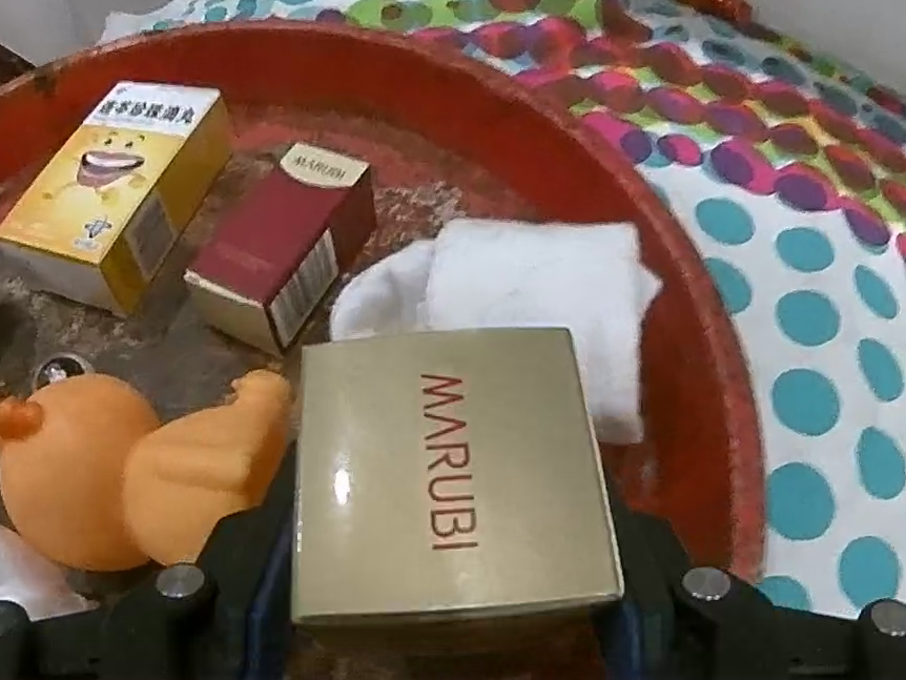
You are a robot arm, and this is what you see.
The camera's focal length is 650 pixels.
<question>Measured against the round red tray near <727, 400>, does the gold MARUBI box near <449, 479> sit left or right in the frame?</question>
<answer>left</answer>
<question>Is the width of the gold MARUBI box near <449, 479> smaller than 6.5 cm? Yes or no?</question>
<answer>yes</answer>
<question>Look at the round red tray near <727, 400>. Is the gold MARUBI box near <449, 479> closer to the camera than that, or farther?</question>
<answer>closer</answer>
